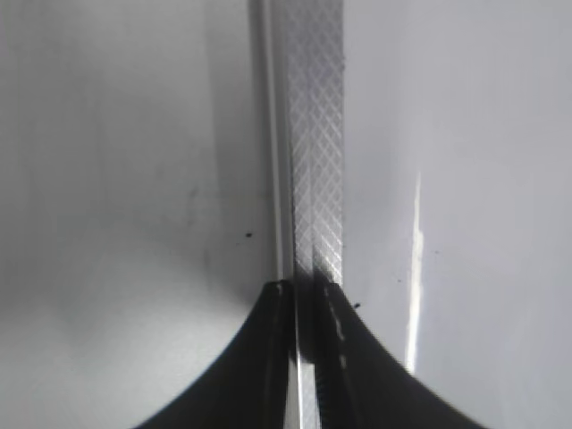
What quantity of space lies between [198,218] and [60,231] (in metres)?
0.03

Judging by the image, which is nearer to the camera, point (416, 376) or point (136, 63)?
point (136, 63)

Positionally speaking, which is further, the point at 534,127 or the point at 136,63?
the point at 534,127

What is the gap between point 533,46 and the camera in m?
0.12

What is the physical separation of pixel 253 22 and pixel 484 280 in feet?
0.34

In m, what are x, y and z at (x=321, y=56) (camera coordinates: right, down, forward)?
(0.008, -0.031, 0.096)

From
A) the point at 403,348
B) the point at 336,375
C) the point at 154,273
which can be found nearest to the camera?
the point at 336,375

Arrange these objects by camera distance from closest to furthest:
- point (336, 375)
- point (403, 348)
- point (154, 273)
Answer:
1. point (336, 375)
2. point (154, 273)
3. point (403, 348)

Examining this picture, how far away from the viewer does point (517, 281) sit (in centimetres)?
14.2

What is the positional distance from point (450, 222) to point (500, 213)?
1.8 cm

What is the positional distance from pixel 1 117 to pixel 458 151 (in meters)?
0.11

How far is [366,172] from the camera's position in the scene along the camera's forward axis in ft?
0.37

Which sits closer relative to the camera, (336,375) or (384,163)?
(336,375)

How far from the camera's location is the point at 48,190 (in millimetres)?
91

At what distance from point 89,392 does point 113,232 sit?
44mm

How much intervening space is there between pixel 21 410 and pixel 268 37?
105 mm

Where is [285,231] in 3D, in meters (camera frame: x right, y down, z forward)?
(0.000, 0.008, 0.107)

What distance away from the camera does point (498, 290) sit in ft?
0.46

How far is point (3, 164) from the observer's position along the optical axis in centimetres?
8.7

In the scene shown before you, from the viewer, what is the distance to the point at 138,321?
0.356 feet

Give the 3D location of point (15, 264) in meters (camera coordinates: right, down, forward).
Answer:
(-0.057, 0.014, 0.094)

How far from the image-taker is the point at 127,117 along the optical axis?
91 mm

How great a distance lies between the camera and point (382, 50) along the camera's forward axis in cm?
10.4
